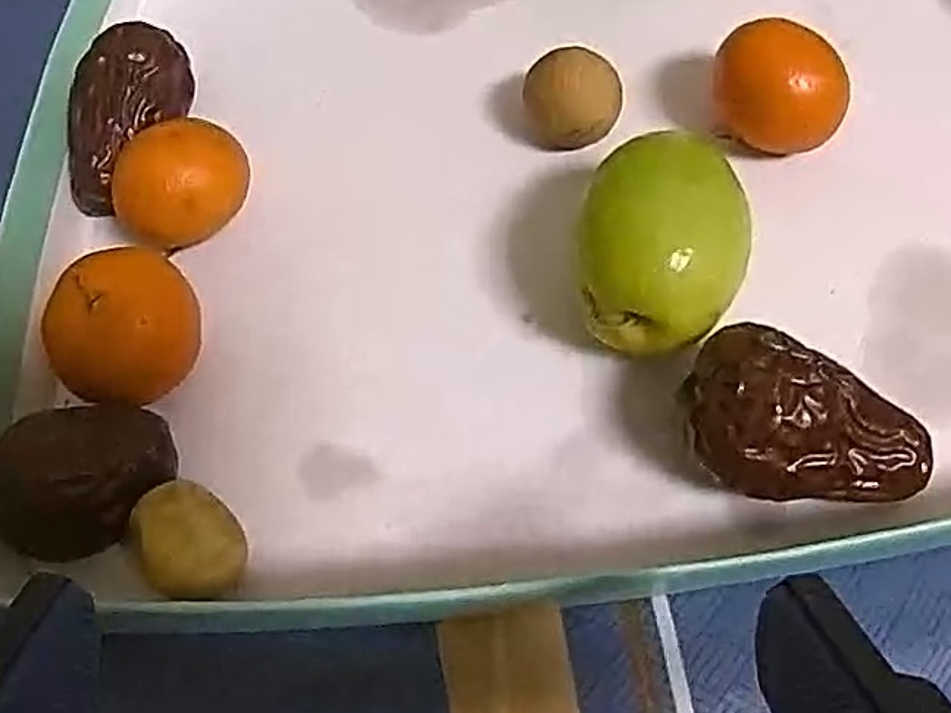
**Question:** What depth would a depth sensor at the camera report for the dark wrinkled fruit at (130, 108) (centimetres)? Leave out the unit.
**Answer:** 23.4

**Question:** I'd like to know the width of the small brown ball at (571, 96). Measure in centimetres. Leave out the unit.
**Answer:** 2.5

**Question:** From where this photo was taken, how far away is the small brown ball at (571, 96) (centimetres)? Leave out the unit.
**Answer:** 21.5

